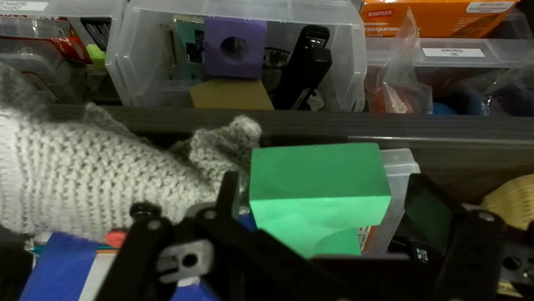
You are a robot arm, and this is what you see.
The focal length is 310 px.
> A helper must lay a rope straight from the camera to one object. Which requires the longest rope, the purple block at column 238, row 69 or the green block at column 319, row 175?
the purple block
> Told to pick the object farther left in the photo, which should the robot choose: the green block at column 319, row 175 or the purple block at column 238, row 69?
the purple block
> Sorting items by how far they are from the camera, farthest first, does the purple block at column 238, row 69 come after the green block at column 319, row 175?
no
